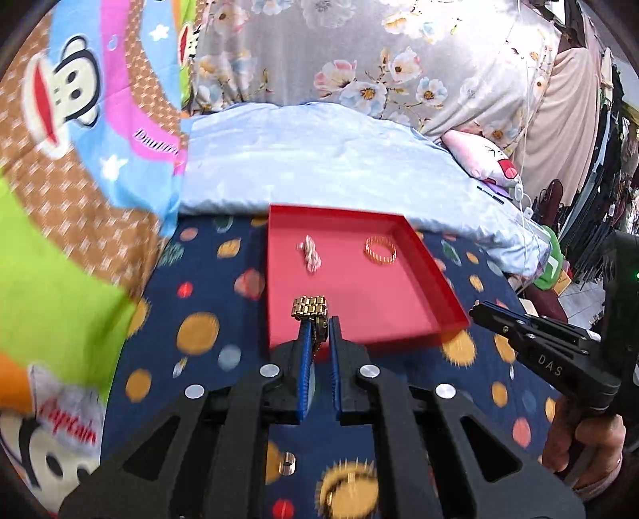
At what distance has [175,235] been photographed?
0.362 m

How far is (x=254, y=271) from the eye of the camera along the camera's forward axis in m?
0.331

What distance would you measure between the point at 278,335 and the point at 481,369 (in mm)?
284

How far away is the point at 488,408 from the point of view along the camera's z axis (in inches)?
8.69

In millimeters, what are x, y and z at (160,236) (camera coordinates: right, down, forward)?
(-255, -36, 333)

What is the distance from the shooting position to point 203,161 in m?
0.465

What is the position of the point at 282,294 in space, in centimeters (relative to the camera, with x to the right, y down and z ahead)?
(-4.8, 4.5, 31.1)

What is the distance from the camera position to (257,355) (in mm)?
245

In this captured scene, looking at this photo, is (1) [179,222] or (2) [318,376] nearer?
(2) [318,376]

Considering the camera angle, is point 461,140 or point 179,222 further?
point 461,140

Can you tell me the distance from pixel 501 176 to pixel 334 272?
107.6cm

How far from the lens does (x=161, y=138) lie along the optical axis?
40.5 cm

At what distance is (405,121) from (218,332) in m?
1.260

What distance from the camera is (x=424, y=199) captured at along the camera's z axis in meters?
0.551

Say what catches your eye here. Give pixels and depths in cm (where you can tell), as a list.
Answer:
- gold earring (286,463): 16.4 cm
- pale blue quilt (340,160): 61.0 cm
- gold ring (380,250)
- red tray (447,304): 30.4 cm
- silver-pink ornament (310,258): 35.7 cm
- gold watch (310,308): 11.7 cm

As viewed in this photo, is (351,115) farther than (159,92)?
Yes

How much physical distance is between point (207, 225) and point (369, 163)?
0.465 meters

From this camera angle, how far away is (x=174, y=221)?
1.185 ft
